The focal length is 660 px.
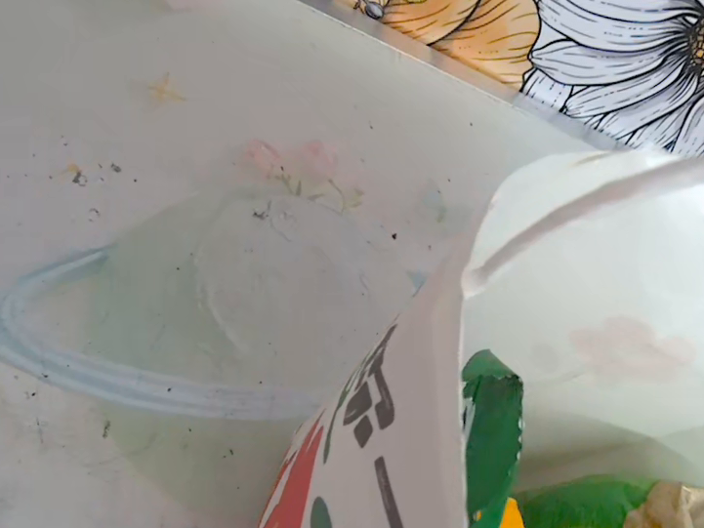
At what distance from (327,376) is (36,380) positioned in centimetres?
14.3

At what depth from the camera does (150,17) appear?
1.551 ft

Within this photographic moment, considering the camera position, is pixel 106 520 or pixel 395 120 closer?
pixel 106 520

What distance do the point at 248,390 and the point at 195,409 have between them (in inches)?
1.13

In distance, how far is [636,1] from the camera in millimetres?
506

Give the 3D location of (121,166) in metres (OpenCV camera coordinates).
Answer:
(-0.126, -0.050, 0.416)

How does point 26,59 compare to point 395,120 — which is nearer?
point 26,59

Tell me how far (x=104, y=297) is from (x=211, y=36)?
0.194 meters

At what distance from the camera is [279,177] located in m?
0.448

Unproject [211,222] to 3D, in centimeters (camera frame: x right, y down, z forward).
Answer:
(-7.9, -2.1, 41.7)

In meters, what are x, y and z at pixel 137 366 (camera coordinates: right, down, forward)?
(-0.107, 0.051, 0.365)

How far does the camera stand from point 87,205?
1.306ft

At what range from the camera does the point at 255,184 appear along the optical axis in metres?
0.439

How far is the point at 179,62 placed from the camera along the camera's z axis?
1.520 ft

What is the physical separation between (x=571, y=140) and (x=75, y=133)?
0.380 metres

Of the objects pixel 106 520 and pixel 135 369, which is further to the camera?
pixel 135 369

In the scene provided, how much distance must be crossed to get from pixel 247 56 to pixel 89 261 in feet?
0.587

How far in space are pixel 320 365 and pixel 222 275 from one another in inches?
2.91

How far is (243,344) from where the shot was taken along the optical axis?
1.270 ft

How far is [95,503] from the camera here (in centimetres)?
32.9

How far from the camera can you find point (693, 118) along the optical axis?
0.579 metres

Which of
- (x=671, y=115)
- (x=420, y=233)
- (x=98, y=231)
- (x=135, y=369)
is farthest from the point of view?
(x=671, y=115)

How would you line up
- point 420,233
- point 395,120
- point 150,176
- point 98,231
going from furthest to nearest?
point 395,120 → point 420,233 → point 150,176 → point 98,231
